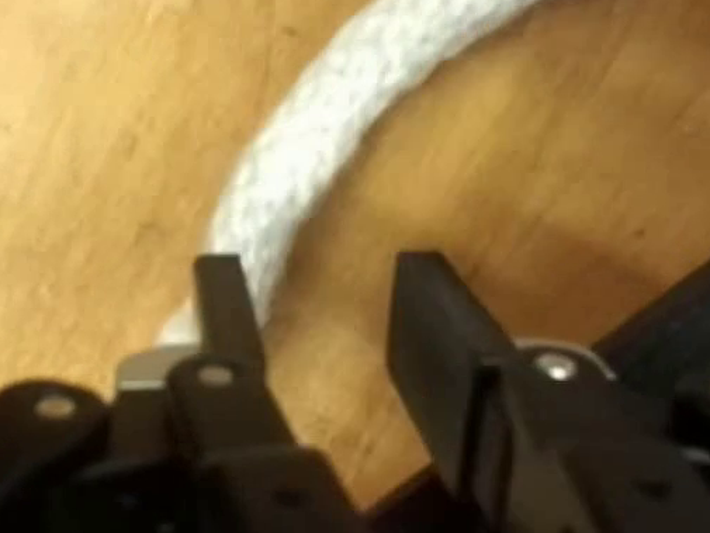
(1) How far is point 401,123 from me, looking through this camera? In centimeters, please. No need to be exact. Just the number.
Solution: 21
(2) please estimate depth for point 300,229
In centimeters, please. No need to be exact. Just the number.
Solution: 21
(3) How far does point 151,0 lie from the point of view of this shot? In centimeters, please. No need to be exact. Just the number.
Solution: 22
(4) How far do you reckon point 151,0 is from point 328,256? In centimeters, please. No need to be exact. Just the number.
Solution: 7
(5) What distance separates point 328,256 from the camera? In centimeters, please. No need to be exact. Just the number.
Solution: 21
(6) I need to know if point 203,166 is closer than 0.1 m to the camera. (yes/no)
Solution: no
